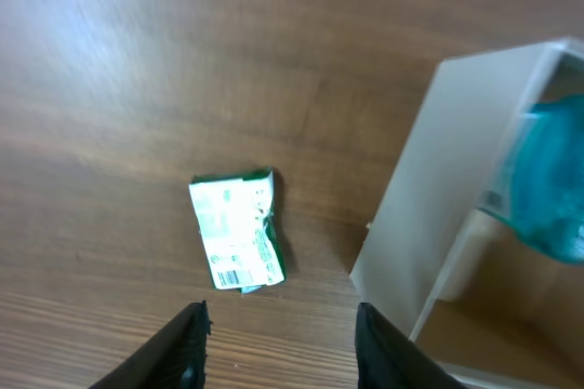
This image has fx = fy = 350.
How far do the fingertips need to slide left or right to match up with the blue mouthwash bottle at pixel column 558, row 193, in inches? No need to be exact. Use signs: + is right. +5
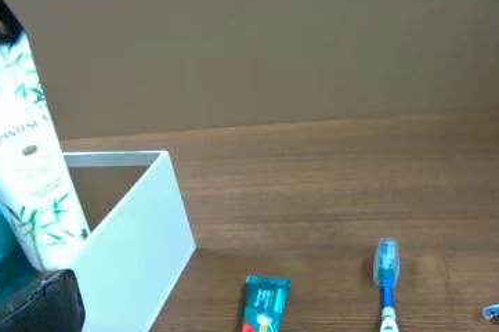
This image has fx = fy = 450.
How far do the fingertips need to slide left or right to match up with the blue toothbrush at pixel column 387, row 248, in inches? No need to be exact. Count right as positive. +2
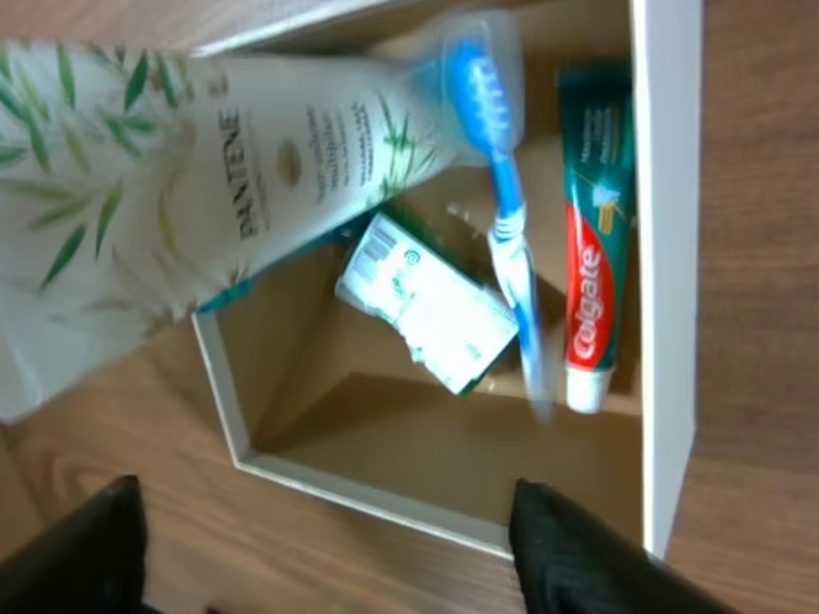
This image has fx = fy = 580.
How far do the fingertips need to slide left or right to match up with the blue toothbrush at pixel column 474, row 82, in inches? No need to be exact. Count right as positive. +2
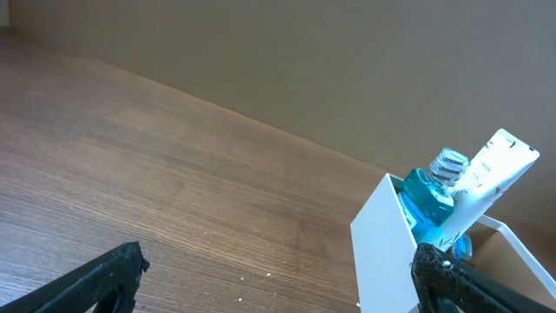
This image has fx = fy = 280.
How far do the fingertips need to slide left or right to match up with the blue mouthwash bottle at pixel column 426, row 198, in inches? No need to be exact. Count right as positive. +6
